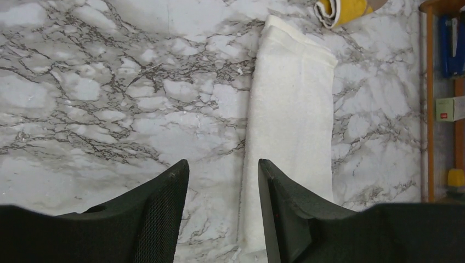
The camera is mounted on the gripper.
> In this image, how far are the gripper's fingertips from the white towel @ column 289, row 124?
About 19.4 cm.
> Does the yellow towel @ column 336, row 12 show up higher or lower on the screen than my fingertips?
Higher.
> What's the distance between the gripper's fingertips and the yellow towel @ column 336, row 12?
About 33.4 cm.
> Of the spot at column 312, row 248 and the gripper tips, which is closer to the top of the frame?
The gripper tips.
